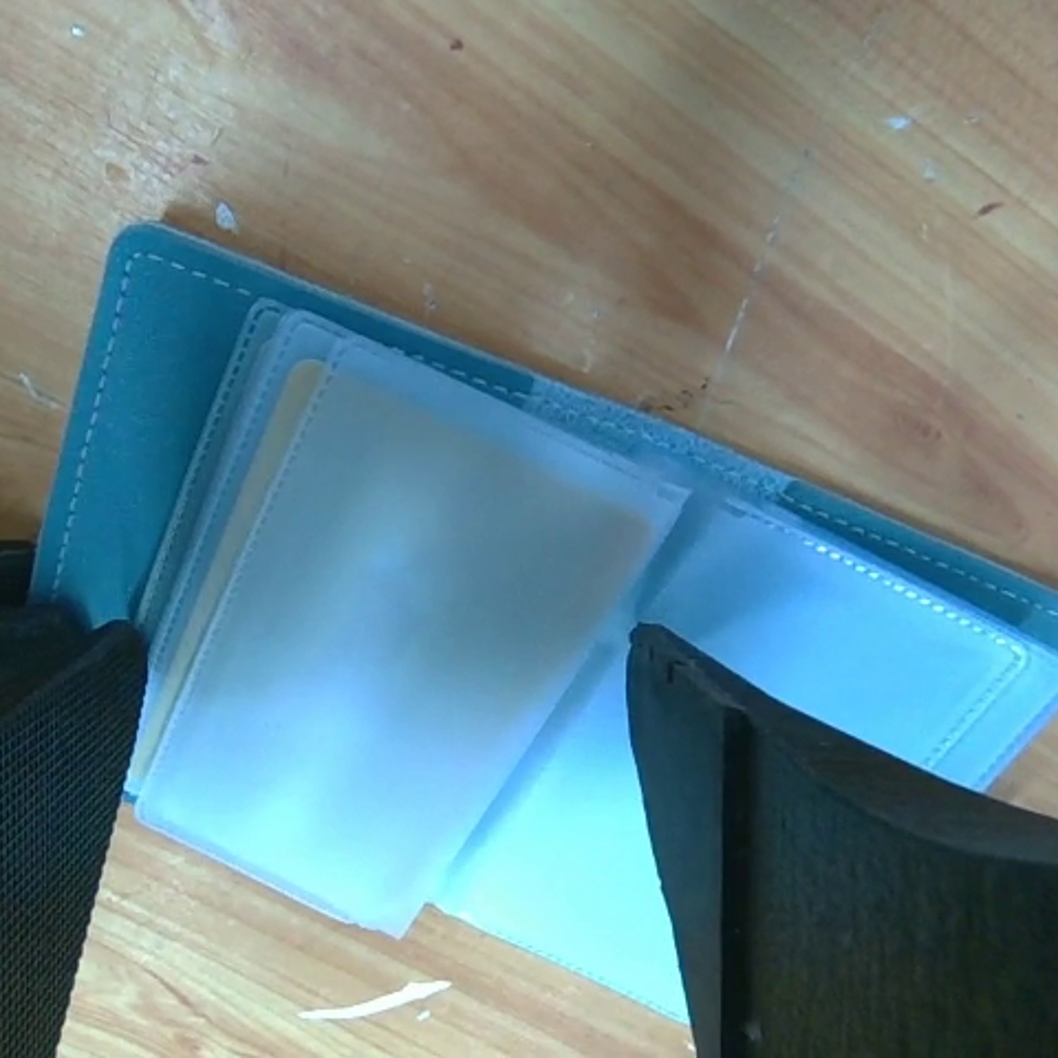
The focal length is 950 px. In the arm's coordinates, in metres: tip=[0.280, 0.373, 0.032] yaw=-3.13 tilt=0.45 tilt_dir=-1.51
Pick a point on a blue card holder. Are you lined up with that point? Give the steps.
Blue card holder: pixel (137, 419)
Spot straight below the gripper: (385, 648)
Error right in the image: about -0.034 m
Error up in the image: about 0.037 m
Image right, in the arm's axes = (cos(yaw), sin(yaw)) = (cos(-3.13), sin(-3.13)) = (-1.000, -0.012)
Image up, in the arm's axes = (-sin(yaw), cos(yaw)) = (0.012, -1.000)
Move = error right * image right + error up * image up = -0.034 * (-1.000, -0.012) + 0.037 * (0.012, -1.000) = (0.034, -0.037) m
New position = tip + move = (0.280, 0.373) + (0.034, -0.037) = (0.314, 0.336) m
Distance to move = sqrt(0.034^2 + (-0.037)^2) = 0.050 m
Lined up (within 0.02 m)? 0.050 >= 0.02, so no
